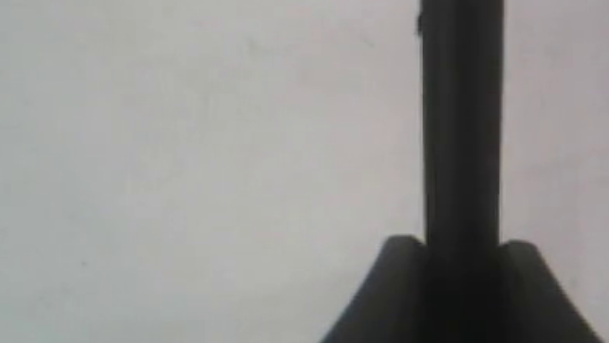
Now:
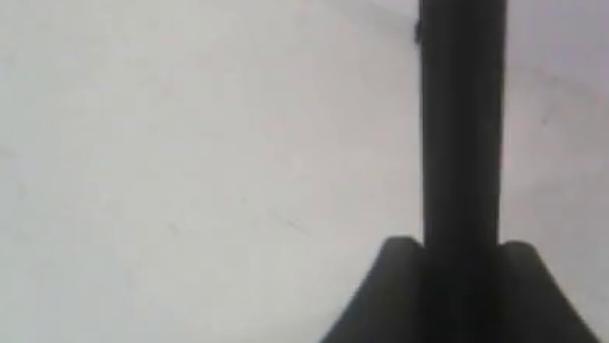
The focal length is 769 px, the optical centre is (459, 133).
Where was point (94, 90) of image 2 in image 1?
out of view
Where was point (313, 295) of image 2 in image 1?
[385, 120]
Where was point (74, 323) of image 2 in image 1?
[159, 150]
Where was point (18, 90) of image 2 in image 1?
out of view
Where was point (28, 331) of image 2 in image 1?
[115, 159]
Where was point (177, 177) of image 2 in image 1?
out of view
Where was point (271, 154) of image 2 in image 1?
out of view
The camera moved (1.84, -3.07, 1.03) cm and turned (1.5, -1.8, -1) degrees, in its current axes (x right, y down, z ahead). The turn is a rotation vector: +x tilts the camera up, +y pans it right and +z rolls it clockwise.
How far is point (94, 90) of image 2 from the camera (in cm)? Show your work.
Match in image 1: out of view, so can't triangulate
Depth ≈ 13.3 cm
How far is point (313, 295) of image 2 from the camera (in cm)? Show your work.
Match in image 1: (385, 120)
Lens distortion: small
With the camera's turn undone = (385, 120) rotated by (-1.5, 1.8, 1) degrees = (409, 139)
Disparity in y = 139 - 295 = -156 px
Pixels from centre = 139 - 133 = 6 px
Depth = (focal length × move down - pixels from centre × move ahead) / disparity = (769 × (-3.07) - 6 × 1.03) / (-156) = (-2360.83 - 6.18) / (-156) = -2367.01 / (-156) = 15.2 cm
